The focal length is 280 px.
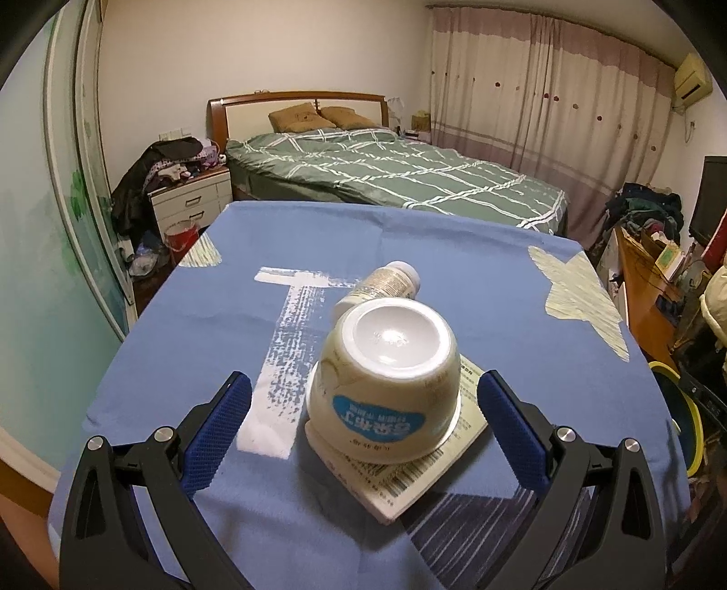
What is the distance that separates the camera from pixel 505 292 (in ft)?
1.001

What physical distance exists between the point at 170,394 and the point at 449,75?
147.95 inches

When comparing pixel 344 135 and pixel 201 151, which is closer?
pixel 201 151

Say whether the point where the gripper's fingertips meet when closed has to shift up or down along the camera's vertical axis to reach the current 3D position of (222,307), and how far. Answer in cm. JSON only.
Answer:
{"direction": "up", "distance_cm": 2.7}

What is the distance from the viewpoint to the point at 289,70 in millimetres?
1773

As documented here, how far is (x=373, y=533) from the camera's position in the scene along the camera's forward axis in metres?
0.120

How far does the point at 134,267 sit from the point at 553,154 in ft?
12.443

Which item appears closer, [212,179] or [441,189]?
[441,189]

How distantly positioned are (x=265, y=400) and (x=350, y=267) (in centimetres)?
18.2

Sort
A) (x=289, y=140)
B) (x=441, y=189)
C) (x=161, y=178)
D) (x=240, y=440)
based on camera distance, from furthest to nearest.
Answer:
(x=289, y=140) > (x=161, y=178) > (x=441, y=189) > (x=240, y=440)

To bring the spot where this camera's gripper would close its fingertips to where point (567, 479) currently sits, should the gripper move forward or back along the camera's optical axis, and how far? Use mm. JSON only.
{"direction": "back", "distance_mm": 87}

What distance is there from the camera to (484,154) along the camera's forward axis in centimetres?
265.4

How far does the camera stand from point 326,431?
13.8cm

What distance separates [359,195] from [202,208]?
1.257 m

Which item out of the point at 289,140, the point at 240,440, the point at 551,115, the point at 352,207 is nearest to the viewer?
the point at 240,440

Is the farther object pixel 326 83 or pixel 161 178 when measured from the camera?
pixel 326 83

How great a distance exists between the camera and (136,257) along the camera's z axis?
141.3 centimetres

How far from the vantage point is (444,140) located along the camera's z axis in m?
2.895

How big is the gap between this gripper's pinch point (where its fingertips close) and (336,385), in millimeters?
13

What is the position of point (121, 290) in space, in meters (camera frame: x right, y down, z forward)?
(-1.388, -0.052, 1.176)

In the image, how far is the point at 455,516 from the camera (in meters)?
0.127

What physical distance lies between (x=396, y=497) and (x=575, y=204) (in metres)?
3.155

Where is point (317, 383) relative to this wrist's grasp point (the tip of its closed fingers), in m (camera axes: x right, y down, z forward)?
(-0.023, 0.010, 0.013)

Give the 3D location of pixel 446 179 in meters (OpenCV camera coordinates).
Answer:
(0.462, -0.648, 1.352)

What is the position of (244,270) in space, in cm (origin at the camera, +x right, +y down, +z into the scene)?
(-13.6, -3.5, 30.7)

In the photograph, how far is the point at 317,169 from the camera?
1265 millimetres

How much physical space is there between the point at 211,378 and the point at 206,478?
151 mm
